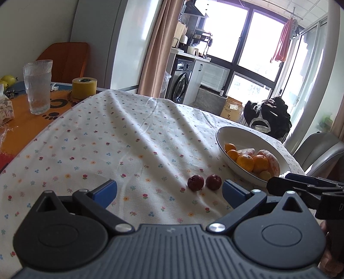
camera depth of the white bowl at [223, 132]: 14.3 in
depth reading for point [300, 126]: 39.7 in
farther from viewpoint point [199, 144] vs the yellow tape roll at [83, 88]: the yellow tape roll at [83, 88]
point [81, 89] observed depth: 15.3 in
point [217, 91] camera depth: 106.6 in
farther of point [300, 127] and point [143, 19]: point [300, 127]
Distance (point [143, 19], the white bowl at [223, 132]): 37.8 in
